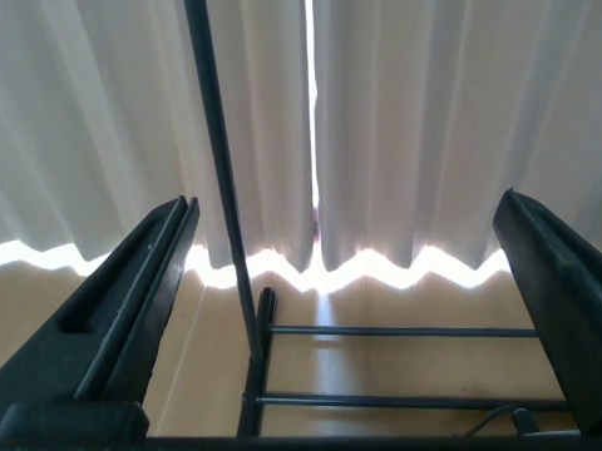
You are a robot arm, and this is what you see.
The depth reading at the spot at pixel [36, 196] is 99.9 centimeters.
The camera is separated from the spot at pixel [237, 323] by 92.1 centimeters.
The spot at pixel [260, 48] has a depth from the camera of 73.0 centimeters.
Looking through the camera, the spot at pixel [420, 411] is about 75.0 centimeters away.
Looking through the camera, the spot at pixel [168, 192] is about 95.7 centimeters away.
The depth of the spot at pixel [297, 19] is 66.9 centimeters.
